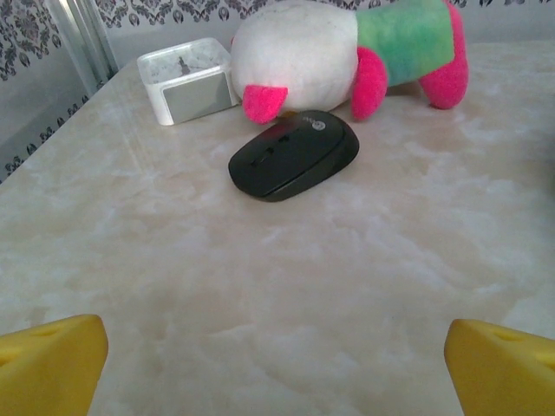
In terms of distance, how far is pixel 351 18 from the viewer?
0.266 metres

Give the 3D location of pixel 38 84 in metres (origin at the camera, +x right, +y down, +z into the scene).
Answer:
(-0.266, -0.145, 0.385)

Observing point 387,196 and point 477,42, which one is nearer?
point 387,196

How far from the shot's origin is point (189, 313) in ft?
0.574

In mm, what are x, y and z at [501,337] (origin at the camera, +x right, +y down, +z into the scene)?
(53, 29, 78)

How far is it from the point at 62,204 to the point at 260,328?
0.181 m

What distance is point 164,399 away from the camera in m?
0.146

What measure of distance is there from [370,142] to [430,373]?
0.175m

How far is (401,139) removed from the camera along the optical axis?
0.876 ft

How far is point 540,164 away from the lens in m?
0.233

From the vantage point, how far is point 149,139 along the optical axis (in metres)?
0.302

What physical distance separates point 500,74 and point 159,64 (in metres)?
0.331

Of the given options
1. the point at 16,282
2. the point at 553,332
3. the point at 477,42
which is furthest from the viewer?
the point at 477,42

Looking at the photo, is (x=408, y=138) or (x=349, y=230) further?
(x=408, y=138)

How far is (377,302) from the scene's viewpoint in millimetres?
170

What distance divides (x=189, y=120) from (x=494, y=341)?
295 millimetres

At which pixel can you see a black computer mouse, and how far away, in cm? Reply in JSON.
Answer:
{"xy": [295, 155], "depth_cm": 22.4}

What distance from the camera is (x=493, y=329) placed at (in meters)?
0.082
